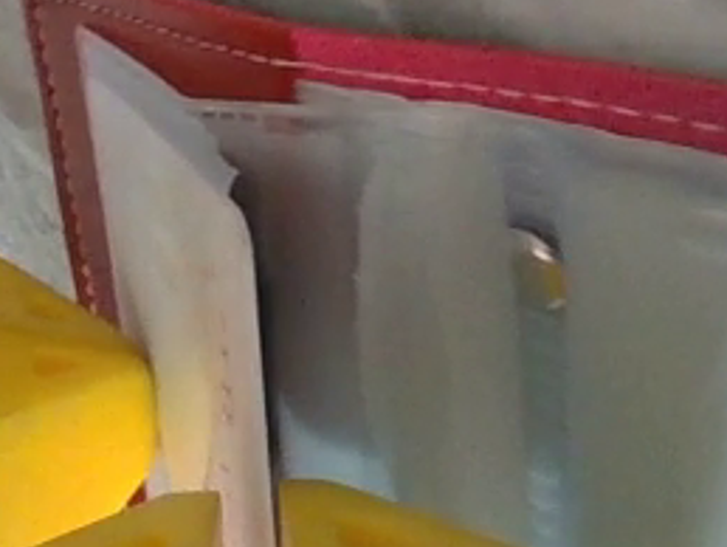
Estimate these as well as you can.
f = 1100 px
Question: What is the true 3D distance from the spot at pixel (342, 35) to the spot at pixel (91, 122)?
a. 3 inches
b. 2 inches
Answer: b

Question: Please compare the spot at pixel (91, 122) and the spot at pixel (288, 528) and say which is nearer to the camera.
a. the spot at pixel (288, 528)
b. the spot at pixel (91, 122)
Answer: a

Question: Need depth of the spot at pixel (128, 390) from the camera.
a. 5 inches
b. 1 inch
c. 2 inches
d. 10 inches
Answer: a

Question: farther from camera: the spot at pixel (215, 60) or the spot at pixel (683, 49)?
a. the spot at pixel (215, 60)
b. the spot at pixel (683, 49)
Answer: a

